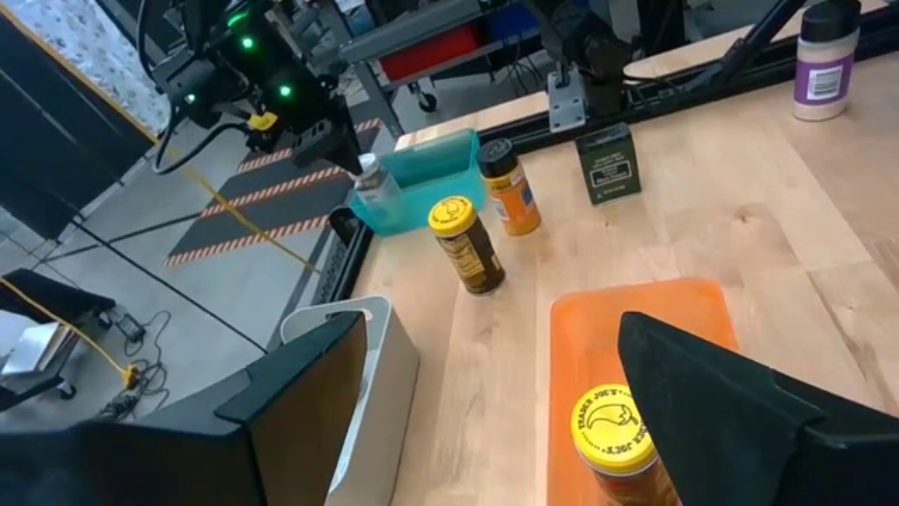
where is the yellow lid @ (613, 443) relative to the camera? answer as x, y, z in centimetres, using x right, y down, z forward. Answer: (8.6, 9.9, 24.2)
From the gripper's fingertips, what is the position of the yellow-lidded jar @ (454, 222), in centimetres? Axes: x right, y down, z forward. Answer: (-0.9, -5.3, 33.9)
